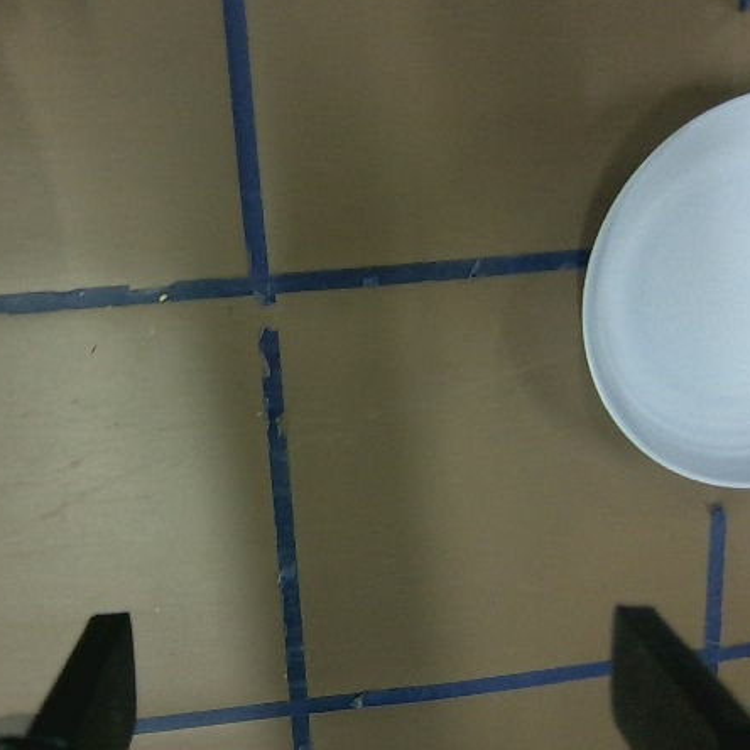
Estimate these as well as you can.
How big a vertical shift, in the gripper frame, aims the gripper at the plate at pixel (711, 303)? (in centimetres) Just the number. Use signs: + is up. -> 5.3
Left or right of the claw is the plate at pixel (711, 303)? -> right
